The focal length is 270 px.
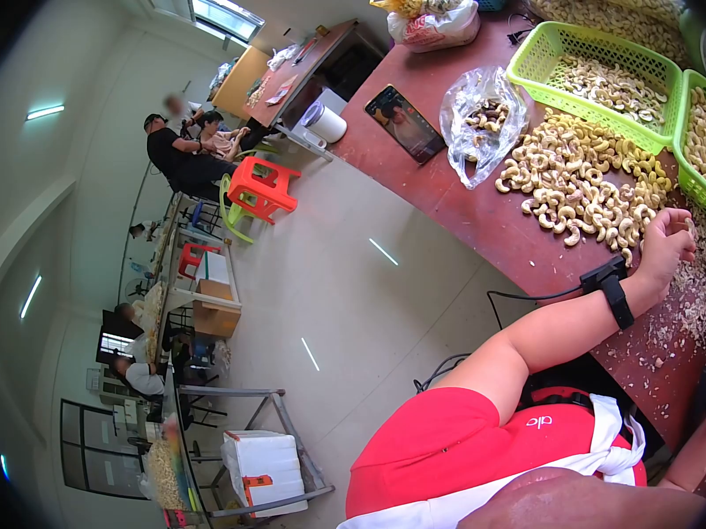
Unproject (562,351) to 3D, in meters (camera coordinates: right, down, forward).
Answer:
(0.242, 0.101, 0.234)

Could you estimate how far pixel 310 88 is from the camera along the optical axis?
179.9 centimetres

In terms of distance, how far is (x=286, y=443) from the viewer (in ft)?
3.758

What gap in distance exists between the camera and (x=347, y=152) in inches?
28.62

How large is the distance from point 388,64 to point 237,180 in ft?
4.837

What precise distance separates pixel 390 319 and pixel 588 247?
931 mm

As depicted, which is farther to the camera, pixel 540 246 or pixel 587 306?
pixel 540 246

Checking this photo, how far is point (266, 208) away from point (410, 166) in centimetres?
175.3

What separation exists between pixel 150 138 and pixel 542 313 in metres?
2.756

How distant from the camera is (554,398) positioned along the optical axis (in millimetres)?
277

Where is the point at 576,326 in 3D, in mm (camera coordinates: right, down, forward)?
(245, 69, 219)

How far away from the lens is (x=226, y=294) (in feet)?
7.746

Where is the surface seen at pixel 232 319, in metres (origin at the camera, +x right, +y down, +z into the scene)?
(-1.117, 0.507, 2.295)

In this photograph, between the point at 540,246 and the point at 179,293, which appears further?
the point at 179,293

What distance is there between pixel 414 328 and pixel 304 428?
0.889m

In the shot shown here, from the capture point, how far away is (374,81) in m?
0.724

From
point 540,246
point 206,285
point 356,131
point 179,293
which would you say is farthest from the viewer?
point 206,285

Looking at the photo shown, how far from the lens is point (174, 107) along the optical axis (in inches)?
86.31

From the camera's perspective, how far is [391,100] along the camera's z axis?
0.444m

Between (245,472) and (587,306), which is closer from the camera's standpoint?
(587,306)

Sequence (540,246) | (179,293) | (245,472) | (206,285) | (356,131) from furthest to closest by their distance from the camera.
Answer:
1. (206,285)
2. (179,293)
3. (245,472)
4. (356,131)
5. (540,246)

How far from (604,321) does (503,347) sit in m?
0.130

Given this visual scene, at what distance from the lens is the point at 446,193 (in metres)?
0.465
